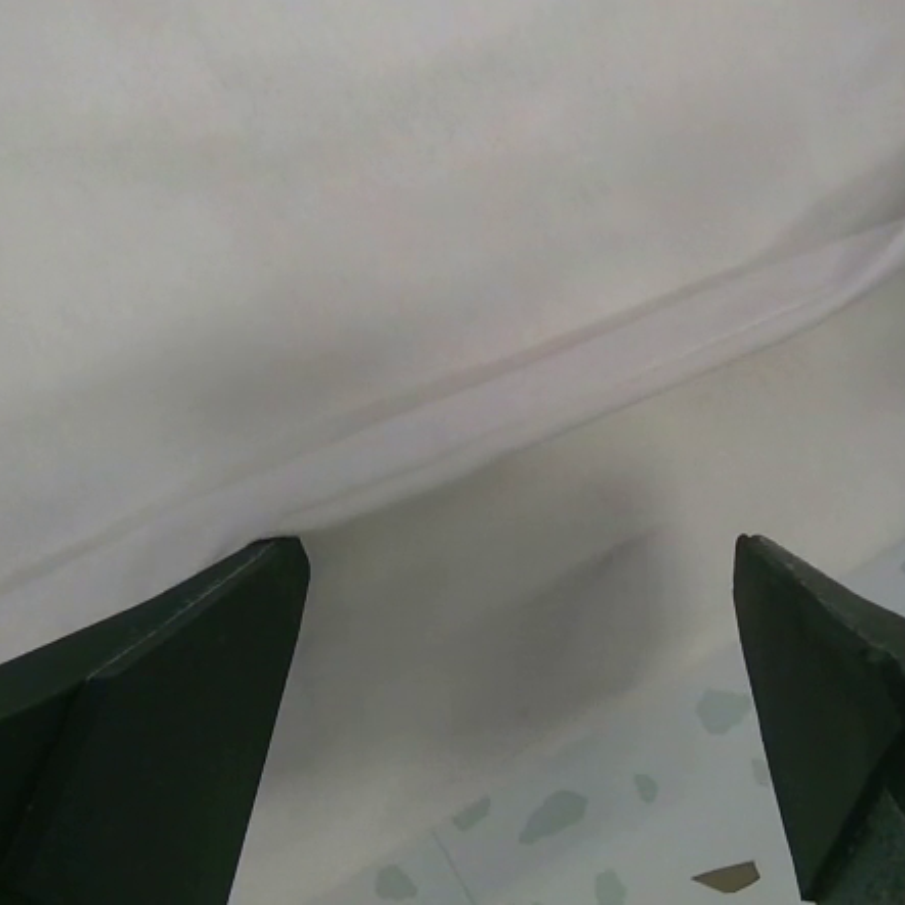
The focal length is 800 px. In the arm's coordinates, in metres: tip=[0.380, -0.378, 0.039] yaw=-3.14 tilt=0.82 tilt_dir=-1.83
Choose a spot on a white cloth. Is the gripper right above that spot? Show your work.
White cloth: at (291, 221)
Where the gripper would land: (491, 528)
Error right in the image ≈ -0.041 m
Error up in the image ≈ 0.062 m
Image right, in the arm's axes = (cos(yaw), sin(yaw)) = (cos(-3.14), sin(-3.14)) = (-1.000, -0.002)
Image up, in the arm's axes = (-sin(yaw), cos(yaw)) = (0.002, -1.000)
Move = error right * image right + error up * image up = -0.041 * (-1.000, -0.002) + 0.062 * (0.002, -1.000) = (0.041, -0.062) m
Target = tip + move = (0.380, -0.378) + (0.041, -0.062) = (0.421, -0.440) m
Length of the move = sqrt(0.041^2 + (-0.062)^2) = 0.074 m
Lined up (within 0.02 m)? 0.074 >= 0.02, so no
